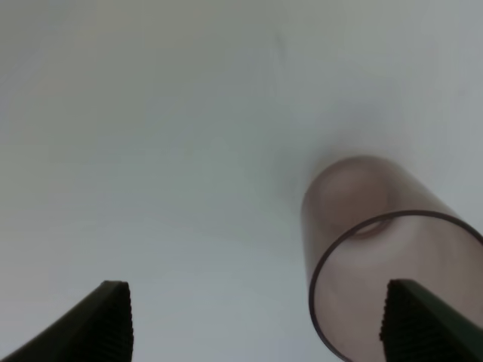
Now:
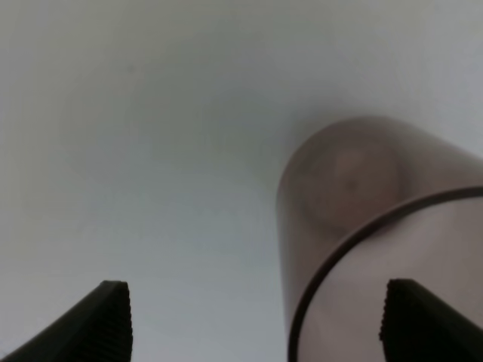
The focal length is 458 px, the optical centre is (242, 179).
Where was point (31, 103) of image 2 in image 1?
[123, 149]
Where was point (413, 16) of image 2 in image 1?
[381, 87]
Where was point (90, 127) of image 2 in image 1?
[163, 164]
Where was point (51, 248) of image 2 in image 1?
[133, 247]
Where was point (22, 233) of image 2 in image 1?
[114, 237]
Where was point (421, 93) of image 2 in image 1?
[389, 137]
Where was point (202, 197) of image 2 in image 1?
[238, 211]
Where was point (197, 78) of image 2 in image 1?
[235, 130]
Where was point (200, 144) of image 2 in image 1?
[237, 174]
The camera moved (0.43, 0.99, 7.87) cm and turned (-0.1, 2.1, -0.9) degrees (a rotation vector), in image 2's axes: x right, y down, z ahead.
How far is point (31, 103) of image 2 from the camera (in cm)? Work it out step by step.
In image 1: (123, 149)
Lens distortion: small
With the camera's turn undone = (123, 149) rotated by (0.1, -2.1, 0.9) degrees = (105, 146)
Disparity in x = 105 − 31 = 74 px
Pixels from centre = 105 − 242 = -137 px
Depth = (focal length × move right − pixels from centre × move ahead) ÷ disparity = (458 × 0.43 − (-137) × 7.87) ÷ 74 = (196.94 − (-1078.19)) ÷ 74 = 1275.13 ÷ 74 = 17.2 cm
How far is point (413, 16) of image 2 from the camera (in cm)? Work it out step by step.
In image 1: (381, 87)
Lens distortion: small
With the camera's turn undone = (381, 87) rotated by (0.1, -2.1, 0.9) degrees = (364, 89)
Disparity in y = 89 − 16 = 73 px
Pixels from centre = 89 − 179 = -90 px
Depth = (focal length × move down − pixels from centre × move ahead) ÷ disparity = (458 × 0.99 − (-90) × 7.87) ÷ 73 = (453.42 − (-708.3)) ÷ 73 = 1161.72 ÷ 73 = 15.9 cm
